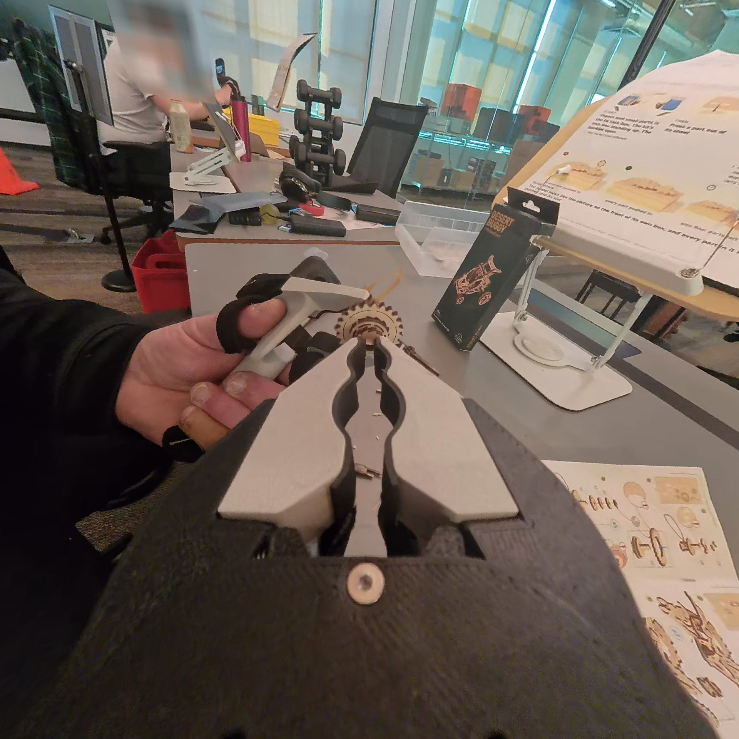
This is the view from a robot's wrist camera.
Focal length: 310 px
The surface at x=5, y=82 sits 2790 mm from the camera.
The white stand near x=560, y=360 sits 464 mm from the camera.
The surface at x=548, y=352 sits 473 mm from the camera.
